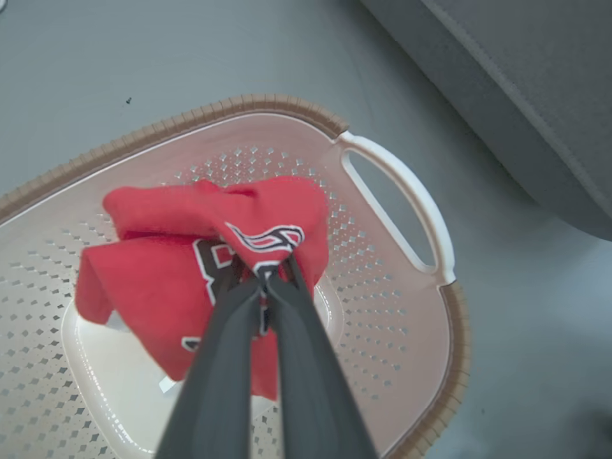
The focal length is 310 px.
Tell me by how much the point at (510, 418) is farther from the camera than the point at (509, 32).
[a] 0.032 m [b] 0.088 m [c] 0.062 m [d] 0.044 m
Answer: b
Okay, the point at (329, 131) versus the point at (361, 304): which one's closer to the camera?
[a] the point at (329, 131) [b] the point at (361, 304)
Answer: a
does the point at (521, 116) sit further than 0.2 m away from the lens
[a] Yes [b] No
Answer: a
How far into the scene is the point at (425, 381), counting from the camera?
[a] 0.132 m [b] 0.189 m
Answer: b
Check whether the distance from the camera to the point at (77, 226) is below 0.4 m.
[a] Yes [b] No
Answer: a
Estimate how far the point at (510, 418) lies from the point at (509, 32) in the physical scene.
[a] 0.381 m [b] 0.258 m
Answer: a
